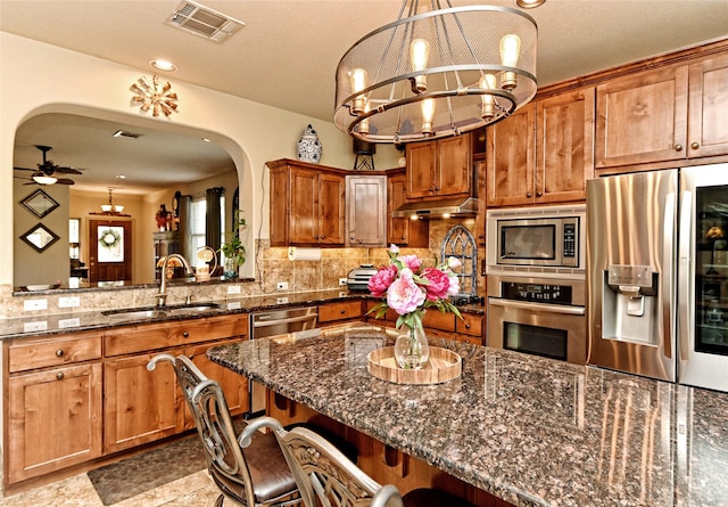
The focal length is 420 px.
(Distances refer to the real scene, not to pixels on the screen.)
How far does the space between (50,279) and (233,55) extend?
18.6 feet

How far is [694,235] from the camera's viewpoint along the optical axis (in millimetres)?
2250

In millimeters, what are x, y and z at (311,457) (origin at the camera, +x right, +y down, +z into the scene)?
(-111, 427, 889)

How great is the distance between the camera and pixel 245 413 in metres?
3.37

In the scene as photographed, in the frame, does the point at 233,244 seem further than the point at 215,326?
Yes

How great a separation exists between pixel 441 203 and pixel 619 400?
101 inches

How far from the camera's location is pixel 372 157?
4965mm

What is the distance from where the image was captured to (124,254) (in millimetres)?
10602

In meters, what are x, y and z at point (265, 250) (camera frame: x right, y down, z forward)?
(-0.96, -0.03, 4.15)

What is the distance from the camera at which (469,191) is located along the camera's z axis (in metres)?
3.61

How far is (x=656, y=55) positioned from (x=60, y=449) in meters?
4.39

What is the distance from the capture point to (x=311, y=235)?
4176 millimetres

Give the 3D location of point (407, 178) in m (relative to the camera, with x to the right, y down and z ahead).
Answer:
(0.42, -0.72, 4.05)

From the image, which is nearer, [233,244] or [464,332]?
[464,332]

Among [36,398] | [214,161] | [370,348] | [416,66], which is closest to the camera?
[416,66]

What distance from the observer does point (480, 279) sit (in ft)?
12.8

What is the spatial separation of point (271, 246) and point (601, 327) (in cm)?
289

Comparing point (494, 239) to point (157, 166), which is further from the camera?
point (157, 166)

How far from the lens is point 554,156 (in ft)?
9.55

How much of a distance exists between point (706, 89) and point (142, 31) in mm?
3326

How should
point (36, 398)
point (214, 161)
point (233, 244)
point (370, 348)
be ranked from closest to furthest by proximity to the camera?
point (370, 348) → point (36, 398) → point (233, 244) → point (214, 161)

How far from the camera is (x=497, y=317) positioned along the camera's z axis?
314 centimetres

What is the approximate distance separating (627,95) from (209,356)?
2.78 m
